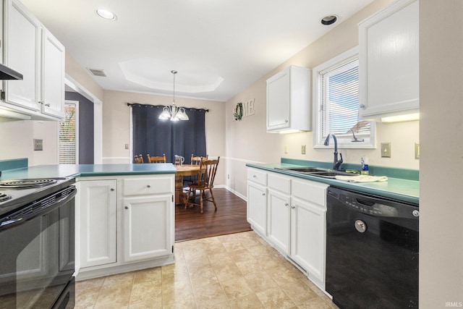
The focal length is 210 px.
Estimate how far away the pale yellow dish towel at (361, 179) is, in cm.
156.0
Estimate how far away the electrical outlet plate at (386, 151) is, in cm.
177.1
